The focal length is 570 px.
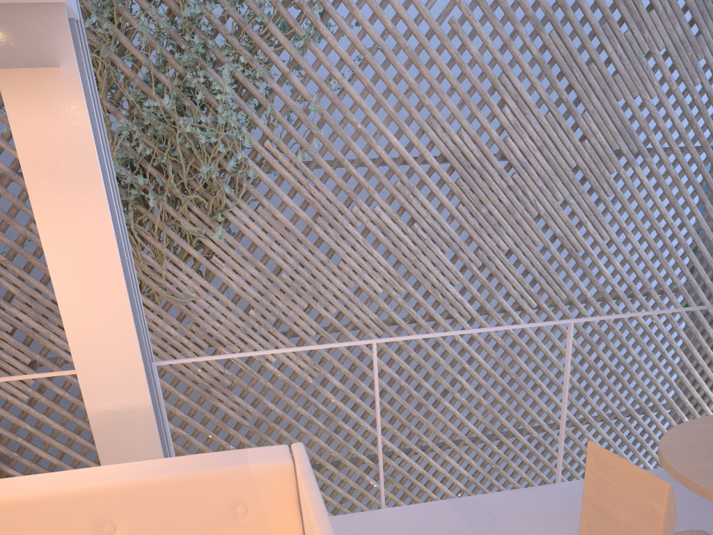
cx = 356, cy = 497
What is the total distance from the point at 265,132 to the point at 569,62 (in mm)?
1597

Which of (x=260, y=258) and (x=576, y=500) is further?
(x=260, y=258)

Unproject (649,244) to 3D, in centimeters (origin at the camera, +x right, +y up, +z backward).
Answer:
(174, 150, -339)

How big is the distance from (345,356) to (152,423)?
6.26ft

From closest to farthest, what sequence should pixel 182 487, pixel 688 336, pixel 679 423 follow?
pixel 182 487, pixel 688 336, pixel 679 423

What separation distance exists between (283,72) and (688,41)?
86.7 inches

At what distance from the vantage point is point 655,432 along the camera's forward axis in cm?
401

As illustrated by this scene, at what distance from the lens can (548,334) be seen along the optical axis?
341 cm

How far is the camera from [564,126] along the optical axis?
117 inches

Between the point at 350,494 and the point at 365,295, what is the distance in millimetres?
1680

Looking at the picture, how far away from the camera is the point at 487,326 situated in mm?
3268

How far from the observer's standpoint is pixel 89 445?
9.40 feet

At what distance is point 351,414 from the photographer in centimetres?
322

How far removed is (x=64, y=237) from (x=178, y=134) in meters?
1.60

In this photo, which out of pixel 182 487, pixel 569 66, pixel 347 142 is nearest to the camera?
pixel 182 487

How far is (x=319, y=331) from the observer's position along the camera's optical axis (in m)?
3.00

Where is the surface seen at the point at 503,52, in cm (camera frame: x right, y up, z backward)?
(72, 219, -282)

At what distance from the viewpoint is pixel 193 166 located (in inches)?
101

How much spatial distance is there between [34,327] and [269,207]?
1.22m

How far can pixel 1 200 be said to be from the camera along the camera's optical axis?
361 cm

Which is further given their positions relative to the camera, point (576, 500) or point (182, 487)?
point (576, 500)

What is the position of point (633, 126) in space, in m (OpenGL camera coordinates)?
(2.01, 2.69, -4.16)
